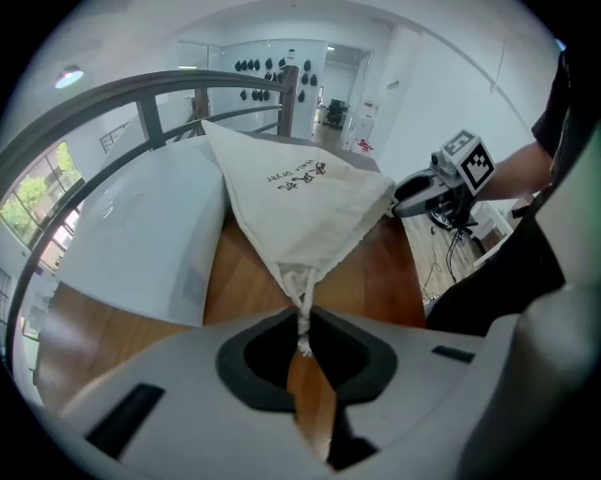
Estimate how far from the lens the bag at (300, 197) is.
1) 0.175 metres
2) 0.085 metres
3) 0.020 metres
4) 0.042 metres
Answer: 1
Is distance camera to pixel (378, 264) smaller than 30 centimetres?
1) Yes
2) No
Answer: 1
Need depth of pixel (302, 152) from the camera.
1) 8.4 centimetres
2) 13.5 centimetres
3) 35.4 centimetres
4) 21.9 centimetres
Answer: 4
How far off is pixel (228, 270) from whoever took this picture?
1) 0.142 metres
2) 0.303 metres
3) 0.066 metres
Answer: 1
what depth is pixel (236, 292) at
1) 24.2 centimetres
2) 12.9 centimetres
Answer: 2
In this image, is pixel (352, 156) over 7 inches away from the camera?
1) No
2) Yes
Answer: 2
